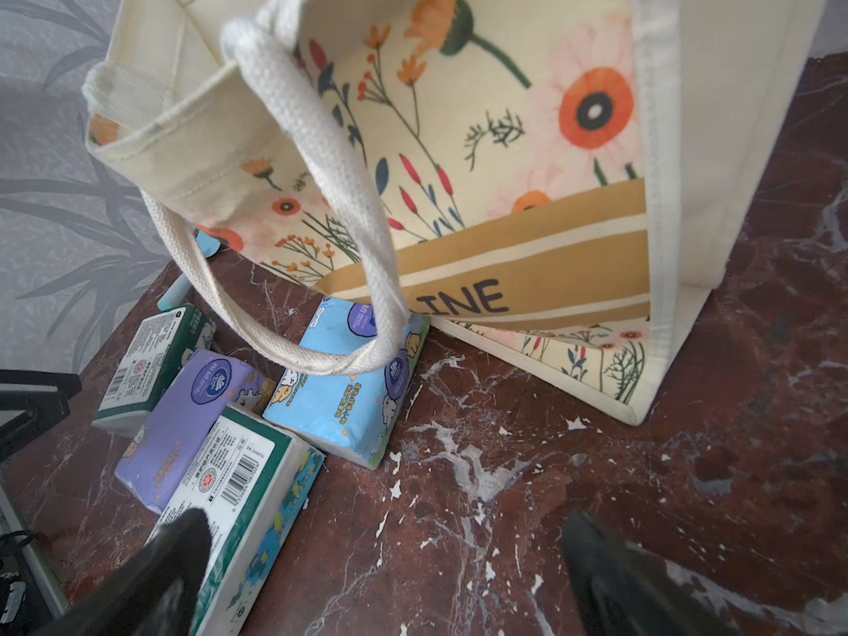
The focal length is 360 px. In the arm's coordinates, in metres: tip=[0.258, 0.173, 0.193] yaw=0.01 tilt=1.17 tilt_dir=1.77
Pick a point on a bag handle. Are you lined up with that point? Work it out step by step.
Bag handle: pixel (327, 164)
Where the gripper would land if lowered vertically: (502, 583)
Gap right in the picture ≈ 0.004 m
Gap up in the picture ≈ 0.080 m
Picture right, in the arm's axes = (cos(yaw), sin(yaw)) = (cos(0.01), sin(0.01)) = (1.000, 0.010)
Picture up, in the arm's axes = (-sin(yaw), cos(yaw)) = (-0.010, 1.000)
Move = gap right * picture right + gap up * picture up = 0.004 * (1.000, 0.010) + 0.080 * (-0.010, 1.000) = (0.003, 0.080) m
New position = tip + move = (0.258, 0.173) + (0.003, 0.080) = (0.261, 0.253) m
Distance to move = sqrt(0.003^2 + 0.080^2) = 0.080 m
Lined up (within 0.02 m)? 0.080 >= 0.02, so no
